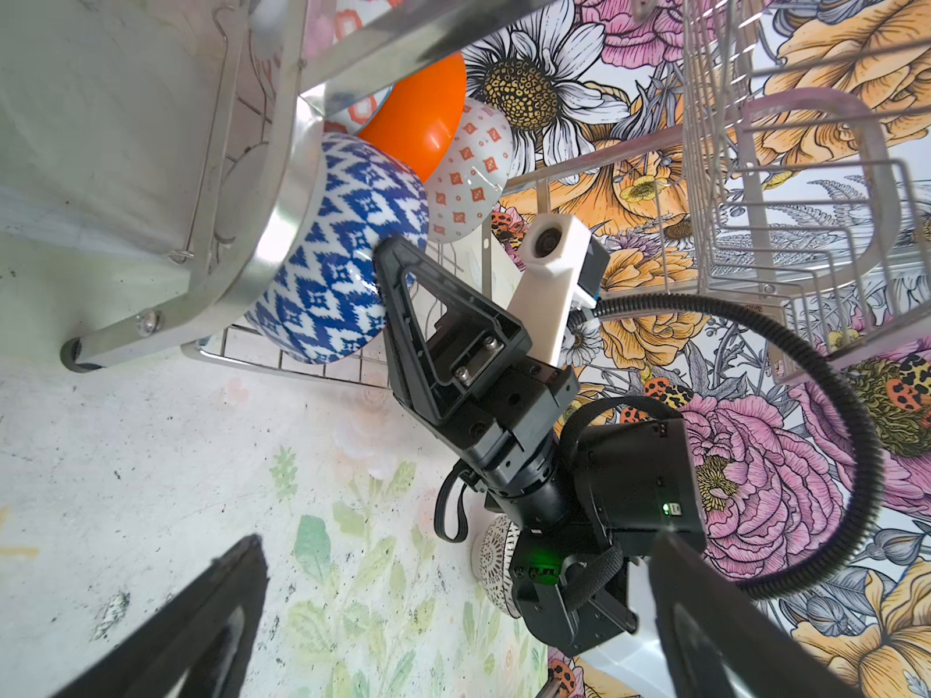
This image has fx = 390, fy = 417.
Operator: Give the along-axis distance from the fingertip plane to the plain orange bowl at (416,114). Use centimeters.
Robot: Around 21.5 cm to go.
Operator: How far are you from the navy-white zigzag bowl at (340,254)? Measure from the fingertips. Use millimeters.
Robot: I'd put it at 120 mm.
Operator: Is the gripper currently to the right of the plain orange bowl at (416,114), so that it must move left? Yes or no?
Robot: Yes.
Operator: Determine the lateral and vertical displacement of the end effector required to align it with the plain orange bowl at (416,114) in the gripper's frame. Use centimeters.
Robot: It's 2.4 cm to the left and 9.3 cm up.
